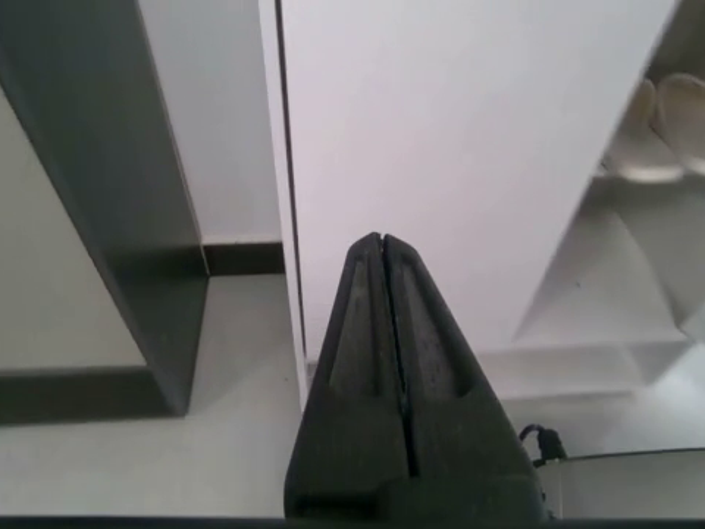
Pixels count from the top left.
Point column 12, row 495 has a depth from the camera of 66.4 cm.
Seen from the camera, the white slippers at pixel column 683, row 125 lies at a depth of 58.4 cm.
Measured from the camera, point column 160, row 307 is 64.4 cm away.
The camera is separated from point column 124, row 254 by 52.9 cm.
